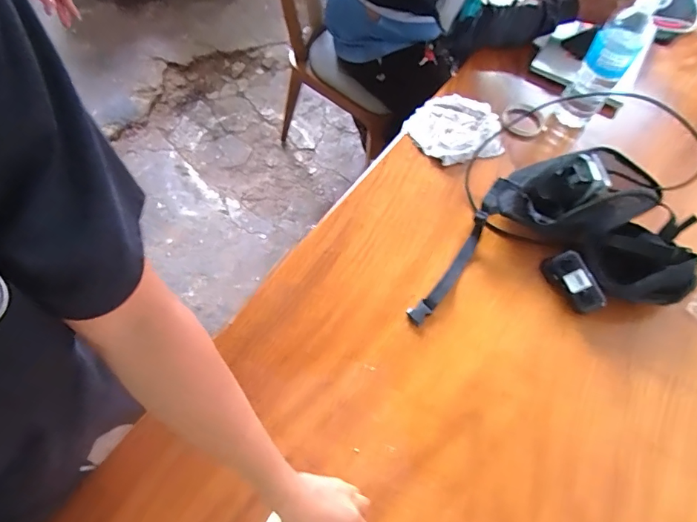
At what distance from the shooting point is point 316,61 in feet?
5.144

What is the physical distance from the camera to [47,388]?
0.388 metres

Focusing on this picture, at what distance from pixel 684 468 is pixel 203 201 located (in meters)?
1.647

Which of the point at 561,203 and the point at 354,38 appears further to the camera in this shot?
the point at 354,38

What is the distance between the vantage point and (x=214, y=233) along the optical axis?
5.540ft

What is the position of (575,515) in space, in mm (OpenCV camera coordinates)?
(307, 345, 597)

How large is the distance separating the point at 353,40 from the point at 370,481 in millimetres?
1226

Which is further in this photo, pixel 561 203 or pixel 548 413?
pixel 561 203

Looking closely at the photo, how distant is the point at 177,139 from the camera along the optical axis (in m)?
1.908

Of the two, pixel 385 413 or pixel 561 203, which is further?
pixel 561 203

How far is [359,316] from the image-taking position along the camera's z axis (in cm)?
70.4

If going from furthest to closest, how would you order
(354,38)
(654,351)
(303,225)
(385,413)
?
(303,225), (354,38), (654,351), (385,413)

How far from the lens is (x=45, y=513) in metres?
0.511

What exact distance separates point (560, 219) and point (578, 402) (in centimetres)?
29.5

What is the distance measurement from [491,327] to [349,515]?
0.368 m

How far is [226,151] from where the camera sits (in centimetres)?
189.7

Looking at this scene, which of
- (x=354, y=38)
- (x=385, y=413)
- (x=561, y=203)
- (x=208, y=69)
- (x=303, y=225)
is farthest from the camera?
(x=208, y=69)

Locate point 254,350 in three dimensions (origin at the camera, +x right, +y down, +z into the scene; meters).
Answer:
(-0.141, 0.134, 0.657)

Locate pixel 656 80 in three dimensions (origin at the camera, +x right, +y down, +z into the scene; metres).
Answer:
(0.754, -0.443, 1.083)

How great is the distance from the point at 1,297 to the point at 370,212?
609 mm

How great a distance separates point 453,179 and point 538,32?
0.491m

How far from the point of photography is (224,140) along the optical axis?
1.929m

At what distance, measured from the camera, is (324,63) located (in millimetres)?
1537
